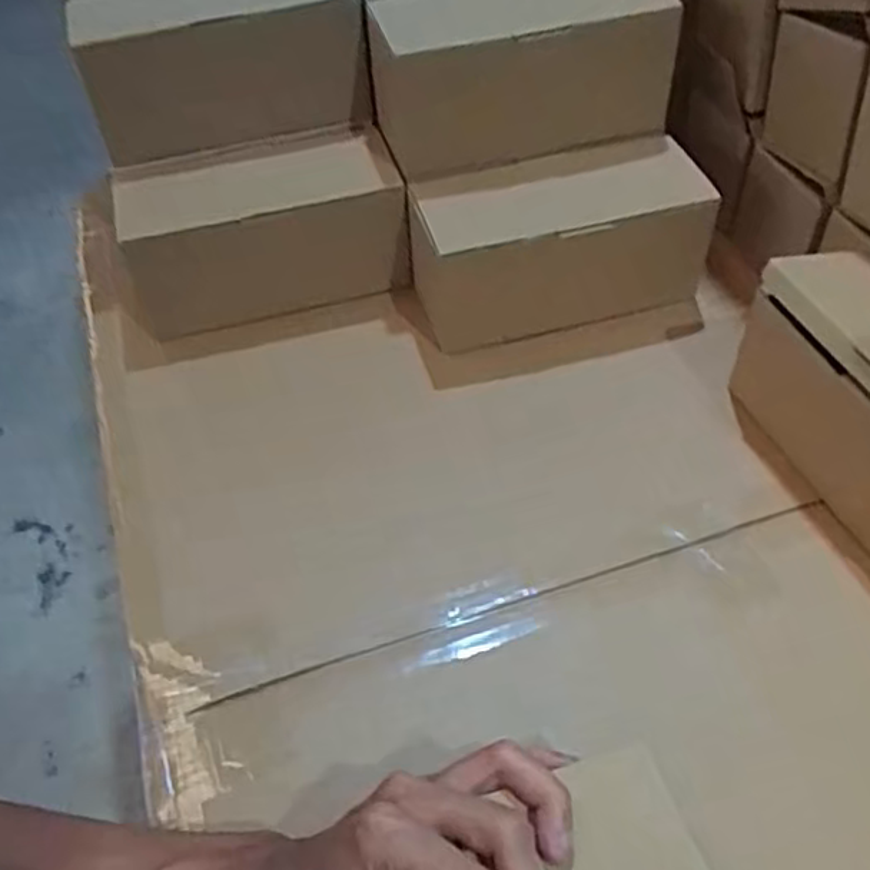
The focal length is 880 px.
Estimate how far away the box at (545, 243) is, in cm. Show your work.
Opposite edges: (413, 273), (718, 210)
Real span ≈ 24.5 cm
Span in the image = √((718 − 413)² + (273 − 210)²) = 311 px
Depth = focal length × real span / span in the image = 880 × 24.5 / 311 = 69.3 cm
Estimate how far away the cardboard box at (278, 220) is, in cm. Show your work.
Opposite edges: (121, 256), (405, 196)
Real span ≈ 22.8 cm
Span in the image = √((405 − 121)² + (256 − 196)²) = 290 px
Depth = focal length × real span / span in the image = 880 × 22.8 / 290 = 69.2 cm
